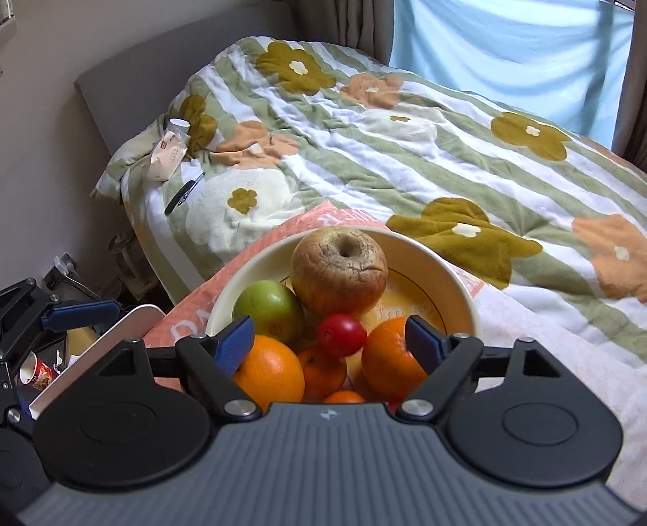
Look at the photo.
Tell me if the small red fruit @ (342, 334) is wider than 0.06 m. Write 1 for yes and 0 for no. 0
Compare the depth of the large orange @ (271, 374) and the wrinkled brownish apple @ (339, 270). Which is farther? The wrinkled brownish apple.
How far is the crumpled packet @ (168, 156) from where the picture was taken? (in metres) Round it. 0.76 m.
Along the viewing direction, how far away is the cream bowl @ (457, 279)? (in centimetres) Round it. 21 cm.
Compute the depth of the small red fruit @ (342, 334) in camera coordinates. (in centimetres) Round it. 18 cm.
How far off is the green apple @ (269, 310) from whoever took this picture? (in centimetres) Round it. 20 cm.
